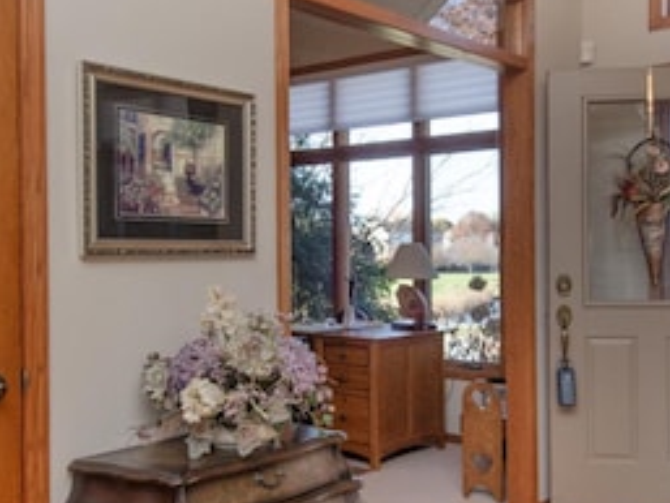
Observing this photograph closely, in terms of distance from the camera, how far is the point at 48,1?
229 cm

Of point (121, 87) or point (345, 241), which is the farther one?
point (345, 241)

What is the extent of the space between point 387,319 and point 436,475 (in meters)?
1.59

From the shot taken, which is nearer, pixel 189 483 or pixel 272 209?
pixel 189 483

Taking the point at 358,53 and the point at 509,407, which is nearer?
the point at 509,407

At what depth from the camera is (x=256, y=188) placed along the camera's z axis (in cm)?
287

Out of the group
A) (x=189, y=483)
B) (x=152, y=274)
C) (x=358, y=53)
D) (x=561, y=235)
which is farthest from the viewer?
(x=358, y=53)

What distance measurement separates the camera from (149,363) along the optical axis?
2.49m

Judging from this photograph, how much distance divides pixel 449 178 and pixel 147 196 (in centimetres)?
383

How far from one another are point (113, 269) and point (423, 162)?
13.1 ft

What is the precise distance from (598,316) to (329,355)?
190 cm

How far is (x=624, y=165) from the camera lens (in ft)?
14.1

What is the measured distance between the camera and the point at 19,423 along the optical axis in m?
2.26

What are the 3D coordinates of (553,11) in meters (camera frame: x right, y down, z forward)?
(1.12, -1.22, 4.42)

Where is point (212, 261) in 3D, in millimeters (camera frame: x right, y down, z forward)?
(-371, 32, 2726)

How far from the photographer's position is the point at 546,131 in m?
4.33

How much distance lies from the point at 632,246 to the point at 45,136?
2979 millimetres

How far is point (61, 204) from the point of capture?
2.33m

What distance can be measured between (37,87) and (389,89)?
13.7 feet

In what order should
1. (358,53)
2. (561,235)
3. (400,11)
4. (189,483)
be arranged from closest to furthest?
1. (189,483)
2. (400,11)
3. (561,235)
4. (358,53)

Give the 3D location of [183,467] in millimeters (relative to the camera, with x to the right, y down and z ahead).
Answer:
(-368, 532, 2186)

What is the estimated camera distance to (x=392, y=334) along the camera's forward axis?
5545 millimetres

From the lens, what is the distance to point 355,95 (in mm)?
6406
